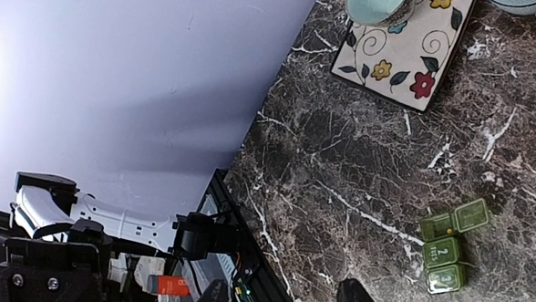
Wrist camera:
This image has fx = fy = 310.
Does the flowered square plate at (428, 47) come after or before the image centre in a right-to-left scan? Answer in JSON.
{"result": "before"}
Turning the camera which way, right or left, would succeed in moving the containers at (451, 244) toward the centre of the frame? Answer in JSON.
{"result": "right"}
If the wrist turned the camera away from the flowered square plate at (428, 47), would it be turning right or left? Answer in JSON.
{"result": "left"}
